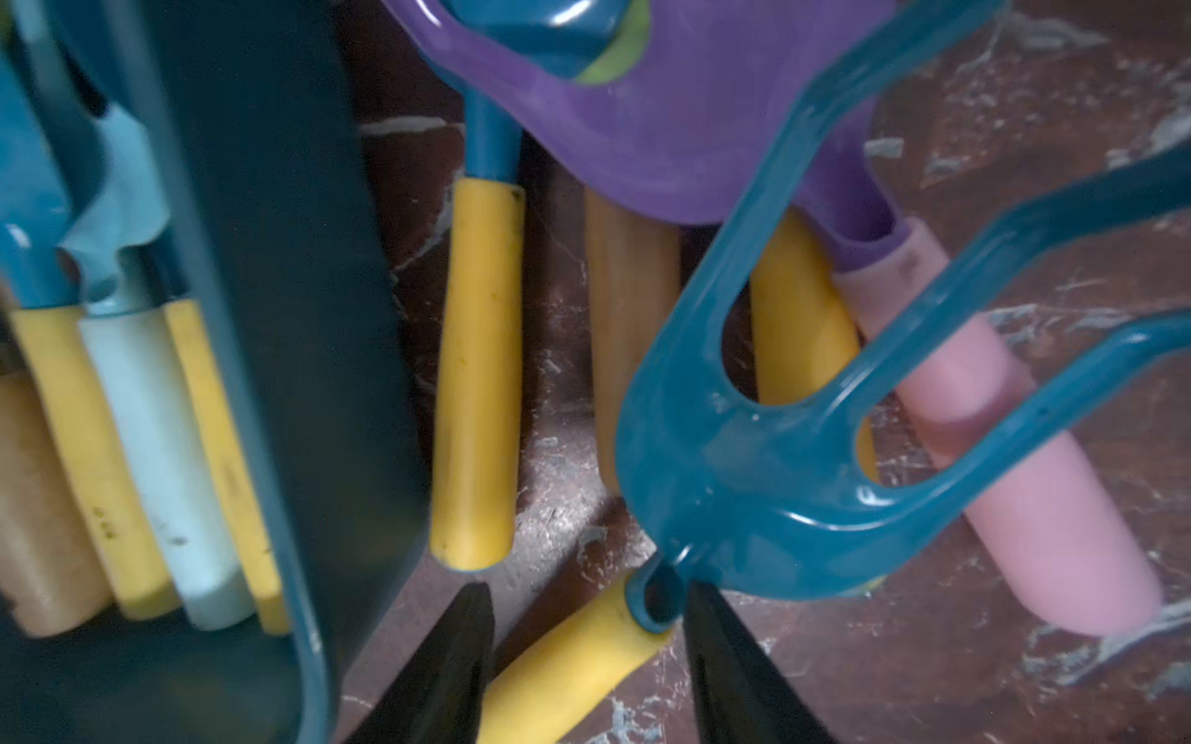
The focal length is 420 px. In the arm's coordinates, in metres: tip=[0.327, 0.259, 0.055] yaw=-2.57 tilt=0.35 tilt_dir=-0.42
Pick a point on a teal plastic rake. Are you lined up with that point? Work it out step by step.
Teal plastic rake: pixel (710, 503)
Where the gripper would land: (613, 507)
Offset right in the image: about 0.026 m
Offset up in the image: about 0.024 m
Image right, in the arm's axes = (cos(yaw), sin(yaw)) = (cos(-2.57), sin(-2.57)) = (-0.841, -0.541)
Image up, in the arm's axes = (-sin(yaw), cos(yaw)) = (0.541, -0.841)
Move = offset right * image right + offset up * image up = 0.026 * (-0.841, -0.541) + 0.024 * (0.541, -0.841) = (-0.009, -0.034) m
Target = tip + move = (0.327, 0.259) + (-0.009, -0.034) = (0.318, 0.225) m
Distance to move = sqrt((-0.009)^2 + (-0.034)^2) = 0.035 m
Lined up (within 0.02 m)? 0.035 >= 0.02, so no
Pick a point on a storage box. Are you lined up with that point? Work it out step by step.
Storage box: pixel (290, 322)
Where the gripper would land: (613, 507)
Offset right in the image: about -0.057 m
Offset up in the image: about 0.059 m
Image right, in the arm's axes = (cos(yaw), sin(yaw)) = (cos(-2.57), sin(-2.57)) = (-0.841, -0.541)
Image up, in the arm's axes = (-sin(yaw), cos(yaw)) = (0.541, -0.841)
Move = offset right * image right + offset up * image up = -0.057 * (-0.841, -0.541) + 0.059 * (0.541, -0.841) = (0.080, -0.019) m
Target = tip + move = (0.327, 0.259) + (0.080, -0.019) = (0.407, 0.240) m
Distance to move = sqrt(0.080^2 + (-0.019)^2) = 0.082 m
Lined up (within 0.02 m)? 0.082 >= 0.02, so no
